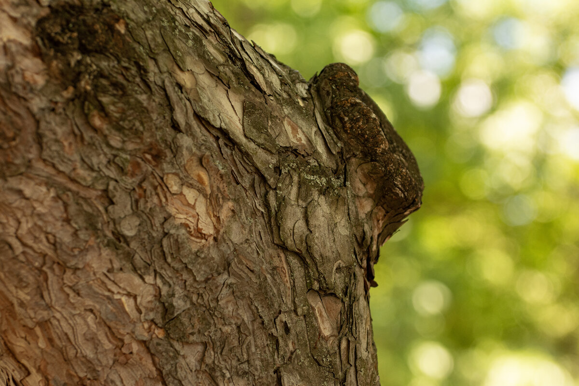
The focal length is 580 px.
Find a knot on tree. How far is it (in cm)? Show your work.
Location: (368, 157)
Opposite edges: (334, 63), (372, 282)
Apparent size = √((372 − 334)² + (282 − 63)²) = 222 px
Actual size ≈ 14.5 cm
Distance from the camera = focal length × actual size ÷ apparent size = 580 × 14.5 ÷ 222 = 37.9 cm
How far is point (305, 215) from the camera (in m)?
0.341
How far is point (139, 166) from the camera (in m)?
0.306
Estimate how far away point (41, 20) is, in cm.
29.2
